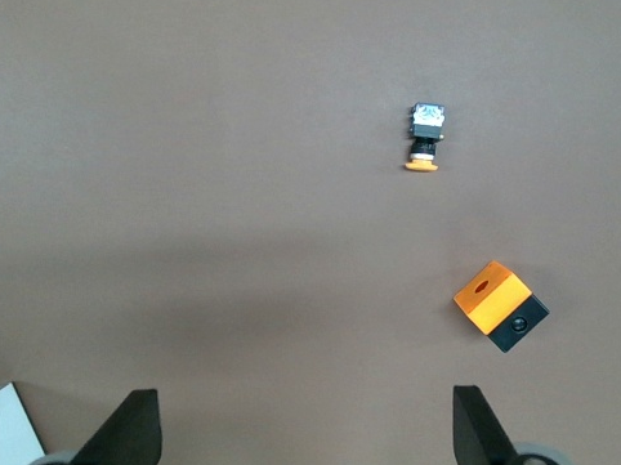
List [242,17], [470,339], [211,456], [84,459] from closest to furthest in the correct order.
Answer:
[84,459] < [242,17] < [470,339] < [211,456]

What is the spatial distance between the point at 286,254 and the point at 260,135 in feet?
0.498

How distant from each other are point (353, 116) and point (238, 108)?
141mm

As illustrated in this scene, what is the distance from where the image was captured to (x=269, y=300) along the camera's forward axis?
650 millimetres

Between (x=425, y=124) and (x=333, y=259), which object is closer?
(x=425, y=124)

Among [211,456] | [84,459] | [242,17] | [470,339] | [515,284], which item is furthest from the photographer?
[211,456]

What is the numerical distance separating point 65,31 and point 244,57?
0.723 feet

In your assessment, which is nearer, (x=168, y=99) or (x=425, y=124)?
(x=425, y=124)

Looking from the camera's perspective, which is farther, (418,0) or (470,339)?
(470,339)

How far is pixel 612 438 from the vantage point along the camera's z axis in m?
0.652

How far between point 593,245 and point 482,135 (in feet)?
0.660

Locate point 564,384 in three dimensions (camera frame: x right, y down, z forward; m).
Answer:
(0.337, 0.201, 0.644)

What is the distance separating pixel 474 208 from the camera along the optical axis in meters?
0.615

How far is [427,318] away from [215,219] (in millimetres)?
299

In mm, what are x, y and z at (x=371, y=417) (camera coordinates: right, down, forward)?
(82, 247, 669)

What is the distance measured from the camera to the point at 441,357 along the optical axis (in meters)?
0.649

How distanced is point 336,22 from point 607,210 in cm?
41.1

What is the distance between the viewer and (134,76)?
2.017 feet

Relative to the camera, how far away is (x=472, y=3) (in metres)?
0.575

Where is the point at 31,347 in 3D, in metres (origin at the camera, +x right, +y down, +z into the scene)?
(-0.366, 0.150, 0.680)

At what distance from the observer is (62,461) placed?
5.02 inches

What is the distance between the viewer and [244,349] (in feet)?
2.175

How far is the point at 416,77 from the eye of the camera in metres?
0.593
